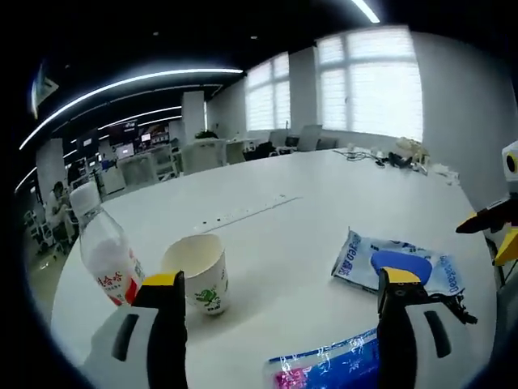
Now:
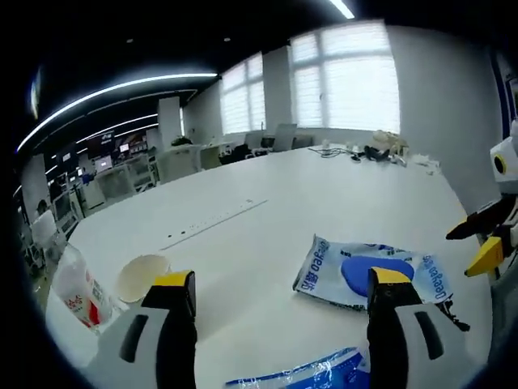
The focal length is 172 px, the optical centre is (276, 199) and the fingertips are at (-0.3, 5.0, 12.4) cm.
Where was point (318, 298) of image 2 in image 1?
[353, 283]
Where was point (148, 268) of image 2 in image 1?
[196, 249]
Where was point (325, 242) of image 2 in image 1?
[358, 236]
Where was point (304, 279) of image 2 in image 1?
[341, 266]
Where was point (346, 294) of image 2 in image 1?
[375, 281]
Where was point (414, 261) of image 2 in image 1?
[433, 259]
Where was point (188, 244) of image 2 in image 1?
[226, 231]
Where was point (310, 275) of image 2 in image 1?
[346, 263]
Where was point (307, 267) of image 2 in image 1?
[343, 256]
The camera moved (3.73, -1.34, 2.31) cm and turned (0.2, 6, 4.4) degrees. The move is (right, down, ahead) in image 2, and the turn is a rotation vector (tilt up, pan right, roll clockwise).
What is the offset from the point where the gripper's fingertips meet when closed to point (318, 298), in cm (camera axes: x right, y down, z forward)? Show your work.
In image 1: (353, 283)
Lens distortion: large, but it has little effect on this depth
With the camera's turn undone = (353, 283) rotated by (-0.2, -6, -4.4) degrees = (338, 275)
Parallax in y = 275 − 298 = -23 px
Pixels from centre = 275 − 199 = 76 px
Depth = (focal length × move down − pixels from centre × move ahead) ÷ parallax = (172 × (-1.34) − 76 × 2.31) ÷ (-23) = (-230.48 − 175.56) ÷ (-23) = -406.04 ÷ (-23) = 17.7 cm
Right of the camera ≈ 5.0 cm
Down from the camera ≈ 11.8 cm
From the fingertips = (right, down, depth) − fingertips = (5.0, 11.8, 17.7) − (-0.3, 5.0, 12.4) = (5.3, 6.8, 5.3) cm
Between the fingers? no
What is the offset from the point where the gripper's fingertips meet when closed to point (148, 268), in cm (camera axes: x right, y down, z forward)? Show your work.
In image 1: (196, 249)
Lens distortion: too large to triangulate
Depth ≈ 13.9 cm
Right of the camera ≈ -14.2 cm
Down from the camera ≈ 7.6 cm
From the fingertips = (right, down, depth) − fingertips = (-14.2, 7.6, 13.9) − (-0.3, 5.0, 12.4) = (-13.9, 2.6, 1.5) cm
Between the fingers? no
